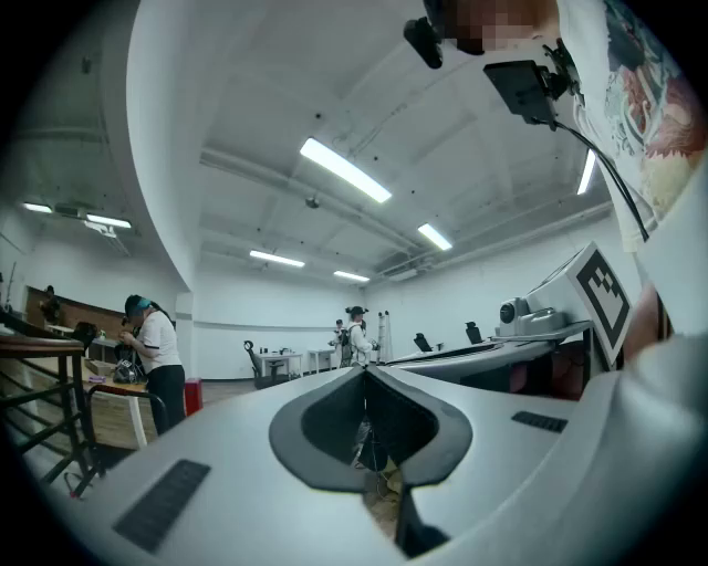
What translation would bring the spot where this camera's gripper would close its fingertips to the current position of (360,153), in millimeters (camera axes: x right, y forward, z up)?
(-26, 2045, 2030)

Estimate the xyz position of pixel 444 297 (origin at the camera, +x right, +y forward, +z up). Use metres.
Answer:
(2.380, 4.531, -0.405)

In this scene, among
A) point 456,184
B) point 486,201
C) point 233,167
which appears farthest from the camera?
point 486,201

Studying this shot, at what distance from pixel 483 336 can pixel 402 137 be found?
4590 millimetres

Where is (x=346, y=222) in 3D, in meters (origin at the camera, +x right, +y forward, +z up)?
(-0.287, 3.230, 1.224)

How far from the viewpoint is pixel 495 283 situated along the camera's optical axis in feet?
11.793

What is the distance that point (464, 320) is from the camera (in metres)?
4.044

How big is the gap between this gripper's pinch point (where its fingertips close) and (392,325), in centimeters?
582.2

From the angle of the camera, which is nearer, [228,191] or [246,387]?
[228,191]

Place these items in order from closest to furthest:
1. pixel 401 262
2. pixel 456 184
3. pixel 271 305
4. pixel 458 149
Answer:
pixel 458 149
pixel 456 184
pixel 271 305
pixel 401 262

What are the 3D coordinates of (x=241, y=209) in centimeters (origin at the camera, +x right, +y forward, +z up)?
(-233.5, 271.9, 145.8)

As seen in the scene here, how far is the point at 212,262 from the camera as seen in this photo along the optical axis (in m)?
3.561

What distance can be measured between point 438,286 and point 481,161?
11.044ft

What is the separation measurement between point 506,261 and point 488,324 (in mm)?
1657

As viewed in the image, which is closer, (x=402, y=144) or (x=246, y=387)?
(x=402, y=144)

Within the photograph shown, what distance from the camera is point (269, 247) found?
3.583 m

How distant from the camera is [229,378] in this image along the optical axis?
3.254 m

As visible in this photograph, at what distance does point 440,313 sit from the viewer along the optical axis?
4538mm

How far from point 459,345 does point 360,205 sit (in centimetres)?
427.5

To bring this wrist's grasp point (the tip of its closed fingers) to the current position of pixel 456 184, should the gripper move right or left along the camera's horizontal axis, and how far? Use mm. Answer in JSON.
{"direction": "right", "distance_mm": 1844}

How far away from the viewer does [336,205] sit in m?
3.025

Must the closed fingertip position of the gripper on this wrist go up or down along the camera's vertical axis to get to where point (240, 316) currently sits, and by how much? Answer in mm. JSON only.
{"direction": "down", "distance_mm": 812}

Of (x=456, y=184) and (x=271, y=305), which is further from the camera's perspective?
(x=271, y=305)

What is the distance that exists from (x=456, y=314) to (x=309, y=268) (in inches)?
177.90

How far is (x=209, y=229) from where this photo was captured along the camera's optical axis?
2667mm

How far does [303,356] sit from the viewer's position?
4.711m

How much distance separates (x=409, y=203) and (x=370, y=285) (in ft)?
12.823
